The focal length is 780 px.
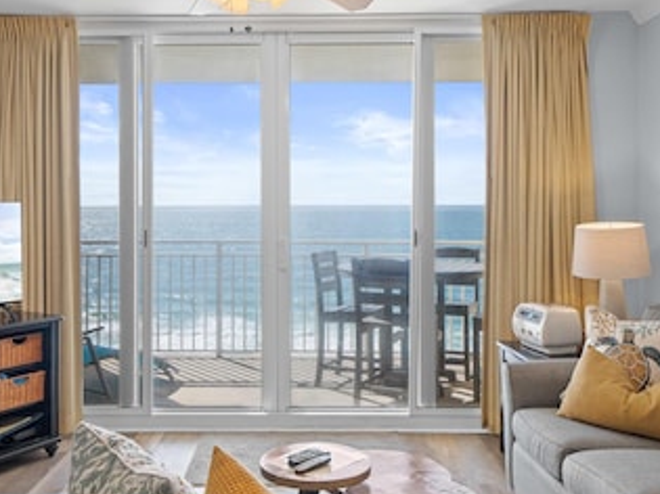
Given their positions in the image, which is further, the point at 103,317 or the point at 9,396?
the point at 103,317

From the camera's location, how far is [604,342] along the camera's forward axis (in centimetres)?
350

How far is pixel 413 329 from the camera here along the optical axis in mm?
4926

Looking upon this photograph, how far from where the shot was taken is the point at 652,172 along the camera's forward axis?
15.0 ft

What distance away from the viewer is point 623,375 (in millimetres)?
3328

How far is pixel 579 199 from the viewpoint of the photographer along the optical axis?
4711 mm

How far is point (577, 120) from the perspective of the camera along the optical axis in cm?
469

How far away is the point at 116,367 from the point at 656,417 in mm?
3167

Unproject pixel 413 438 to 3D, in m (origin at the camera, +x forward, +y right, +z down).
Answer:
(4.79, 0.50, 1.14)

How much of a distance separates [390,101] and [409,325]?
1407mm

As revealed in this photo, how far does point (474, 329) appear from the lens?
4942 millimetres

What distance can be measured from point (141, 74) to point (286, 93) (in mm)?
914

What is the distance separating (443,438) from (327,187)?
1671 mm

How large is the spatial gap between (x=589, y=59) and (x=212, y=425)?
3226 mm

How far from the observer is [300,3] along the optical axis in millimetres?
4302

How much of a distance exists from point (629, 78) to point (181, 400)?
3.44 m

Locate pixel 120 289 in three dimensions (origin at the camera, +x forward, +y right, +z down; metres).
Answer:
(4.86, -1.30, 0.26)

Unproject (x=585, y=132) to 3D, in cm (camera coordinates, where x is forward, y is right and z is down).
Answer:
(469, 153, -69)

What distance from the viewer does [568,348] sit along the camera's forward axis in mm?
4155
